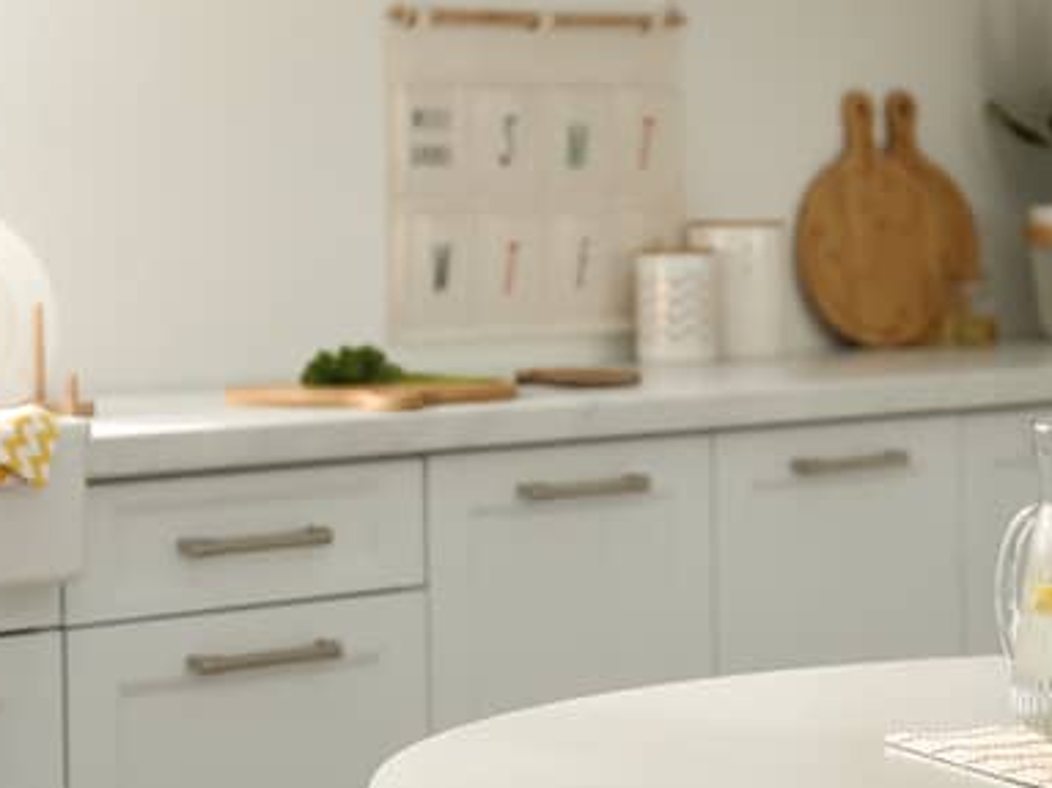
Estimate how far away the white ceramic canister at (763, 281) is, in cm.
441.8
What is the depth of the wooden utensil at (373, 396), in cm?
339.6
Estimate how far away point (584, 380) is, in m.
3.710
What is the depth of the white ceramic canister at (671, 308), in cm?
428.1
